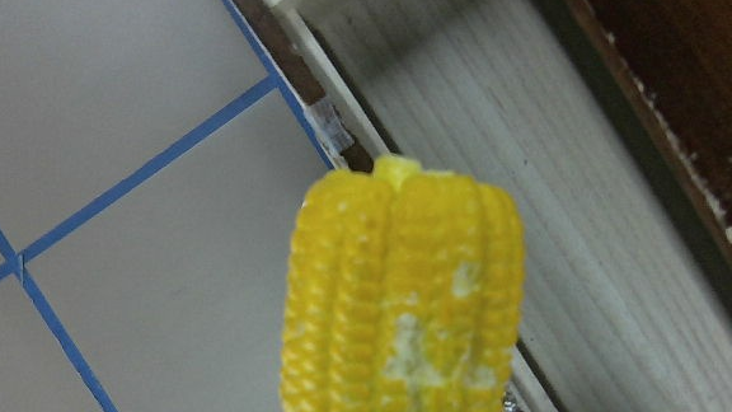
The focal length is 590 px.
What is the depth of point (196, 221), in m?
0.428
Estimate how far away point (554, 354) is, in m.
0.288
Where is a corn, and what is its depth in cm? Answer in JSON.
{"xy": [406, 263], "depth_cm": 11.3}
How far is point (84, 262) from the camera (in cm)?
43.9
